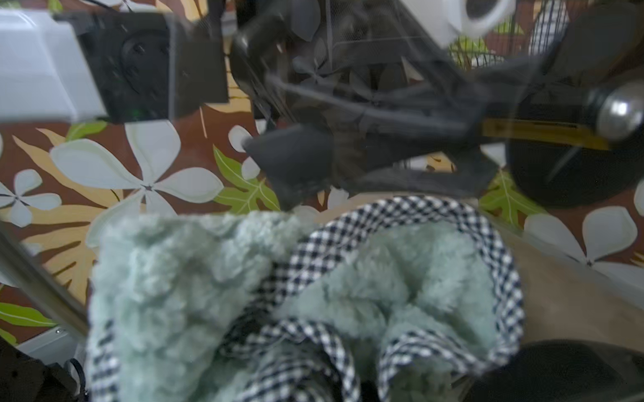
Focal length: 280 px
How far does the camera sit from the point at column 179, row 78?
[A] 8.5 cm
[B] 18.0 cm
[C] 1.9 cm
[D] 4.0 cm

B

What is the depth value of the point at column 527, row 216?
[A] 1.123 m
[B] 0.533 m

B

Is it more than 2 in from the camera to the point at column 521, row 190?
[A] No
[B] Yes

B

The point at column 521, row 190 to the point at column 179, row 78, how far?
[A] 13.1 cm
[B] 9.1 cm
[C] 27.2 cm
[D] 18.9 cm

D

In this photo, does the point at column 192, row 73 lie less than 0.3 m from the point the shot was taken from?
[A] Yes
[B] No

A

